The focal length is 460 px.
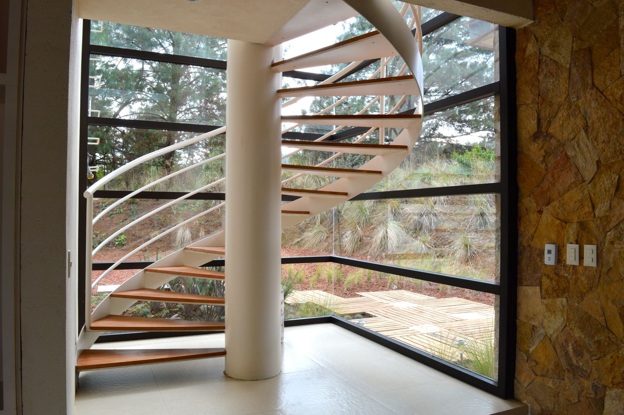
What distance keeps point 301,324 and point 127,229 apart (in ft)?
6.68

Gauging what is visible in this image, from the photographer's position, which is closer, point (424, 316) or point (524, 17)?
point (524, 17)

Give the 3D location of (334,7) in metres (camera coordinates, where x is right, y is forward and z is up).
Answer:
(0.14, 2.85, 1.23)

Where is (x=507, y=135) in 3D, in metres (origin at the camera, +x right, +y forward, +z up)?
(1.28, 3.04, 0.47)

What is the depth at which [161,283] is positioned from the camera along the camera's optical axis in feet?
13.1

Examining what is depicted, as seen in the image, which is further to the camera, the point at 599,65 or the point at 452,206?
the point at 452,206

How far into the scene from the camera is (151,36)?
14.5ft

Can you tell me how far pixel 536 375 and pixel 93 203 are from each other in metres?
3.58

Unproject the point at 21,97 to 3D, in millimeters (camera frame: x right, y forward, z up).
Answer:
(-1092, 1746, 412)

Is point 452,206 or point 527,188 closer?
point 527,188

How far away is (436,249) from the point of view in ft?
12.4

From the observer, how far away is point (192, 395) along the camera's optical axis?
3.13 meters

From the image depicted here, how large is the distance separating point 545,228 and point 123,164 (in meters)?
3.61

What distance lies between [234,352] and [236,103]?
73.4 inches

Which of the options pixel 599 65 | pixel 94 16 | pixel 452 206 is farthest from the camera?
pixel 452 206

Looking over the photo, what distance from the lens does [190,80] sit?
4.58 meters

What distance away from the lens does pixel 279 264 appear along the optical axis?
3.56 m

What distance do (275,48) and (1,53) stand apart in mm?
2124

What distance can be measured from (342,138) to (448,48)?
1.78 metres

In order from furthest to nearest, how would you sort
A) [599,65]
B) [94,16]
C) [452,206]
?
1. [452,206]
2. [94,16]
3. [599,65]

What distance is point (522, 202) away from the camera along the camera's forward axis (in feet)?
9.84

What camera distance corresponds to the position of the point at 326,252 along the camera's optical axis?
17.0 ft

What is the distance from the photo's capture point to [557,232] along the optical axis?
2.74 metres
